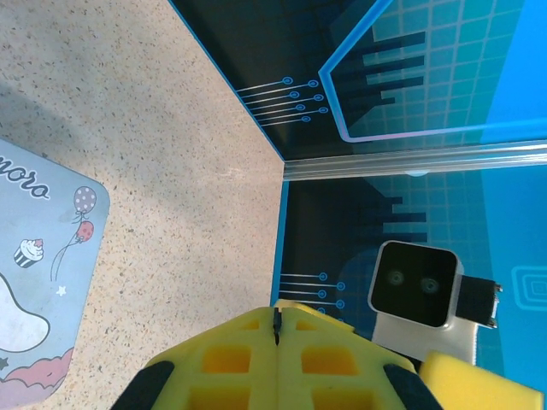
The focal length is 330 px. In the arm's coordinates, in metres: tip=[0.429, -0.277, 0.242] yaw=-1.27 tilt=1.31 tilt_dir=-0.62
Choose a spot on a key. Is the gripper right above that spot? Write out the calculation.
Key: at (276, 323)
Where the gripper would land: left of the image
Error right in the image ≈ -0.014 m (as if seen from straight overhead; perspective puts the point's pixel right of the landing spot)
Error up in the image ≈ 0.003 m
Image right, in the arm's axes = (cos(yaw), sin(yaw)) = (cos(-1.27), sin(-1.27)) = (0.296, -0.955)
Image up, in the arm's axes = (-sin(yaw), cos(yaw)) = (0.955, 0.296)
Move = error right · image right + error up · image up = -0.014 · (0.296, -0.955) + 0.003 · (0.955, 0.296) = (-0.001, 0.014) m
Goal = tip + move = (0.429, -0.277) + (-0.001, 0.014) = (0.428, -0.263) m
Length of the move = √((-0.001)² + 0.014²) = 0.014 m
Lined up (within 0.02 m)? 0.014 < 0.02, so yes
